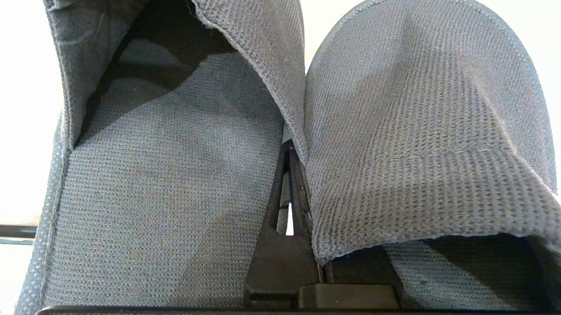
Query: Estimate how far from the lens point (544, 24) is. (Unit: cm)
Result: 50.3cm
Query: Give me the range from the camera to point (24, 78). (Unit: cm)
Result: 51.2cm
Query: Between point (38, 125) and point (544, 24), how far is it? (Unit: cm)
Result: 94.0cm
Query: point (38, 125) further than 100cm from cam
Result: No
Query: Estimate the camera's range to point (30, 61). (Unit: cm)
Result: 50.8cm
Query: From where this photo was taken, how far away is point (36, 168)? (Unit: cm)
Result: 53.2cm
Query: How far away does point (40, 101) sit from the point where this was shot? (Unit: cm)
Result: 51.6cm
